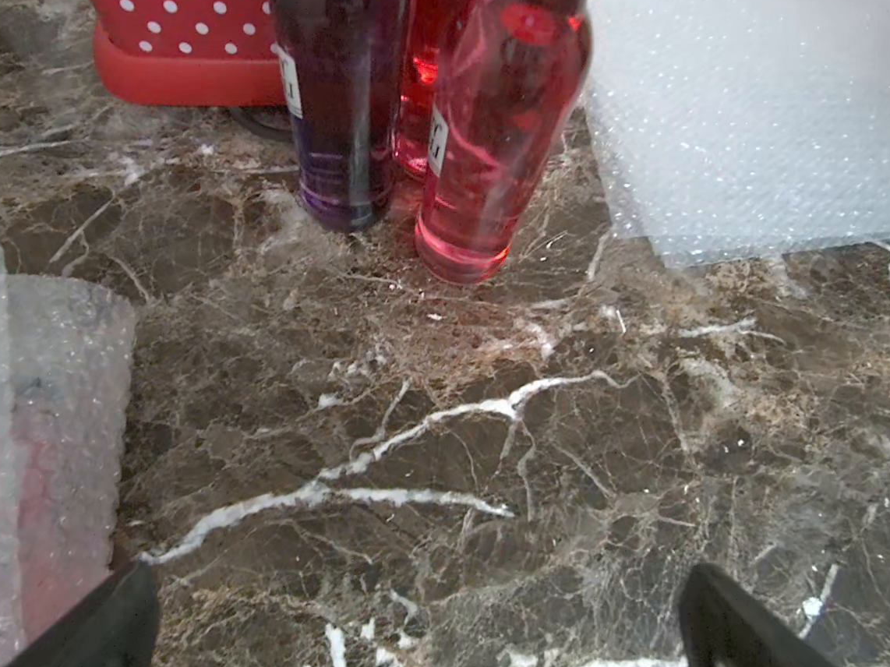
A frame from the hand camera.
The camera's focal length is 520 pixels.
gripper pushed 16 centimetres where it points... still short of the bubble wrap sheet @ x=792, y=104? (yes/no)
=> yes
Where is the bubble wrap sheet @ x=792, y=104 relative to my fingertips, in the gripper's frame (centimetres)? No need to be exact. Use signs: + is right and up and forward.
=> +26, +3, +32
